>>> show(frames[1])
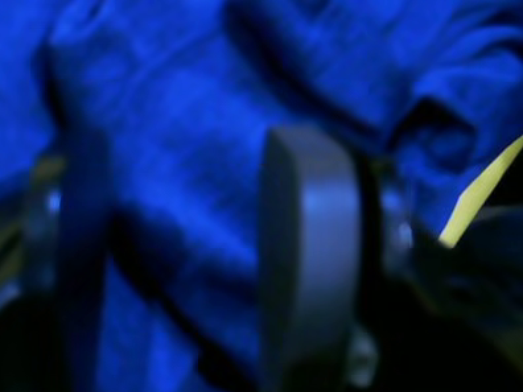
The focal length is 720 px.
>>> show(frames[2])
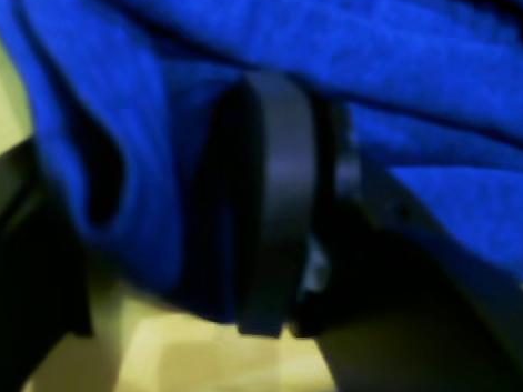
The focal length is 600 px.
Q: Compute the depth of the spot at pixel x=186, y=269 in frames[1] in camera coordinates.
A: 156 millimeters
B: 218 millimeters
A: A
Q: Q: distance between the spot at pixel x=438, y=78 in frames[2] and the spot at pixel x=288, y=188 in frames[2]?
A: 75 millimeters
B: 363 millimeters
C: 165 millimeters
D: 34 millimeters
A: A
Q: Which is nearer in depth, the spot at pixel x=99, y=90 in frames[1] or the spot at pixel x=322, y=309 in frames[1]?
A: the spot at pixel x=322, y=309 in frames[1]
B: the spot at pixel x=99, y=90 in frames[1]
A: A
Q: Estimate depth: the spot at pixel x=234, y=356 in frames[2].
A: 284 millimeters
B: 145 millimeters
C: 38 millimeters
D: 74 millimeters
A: B
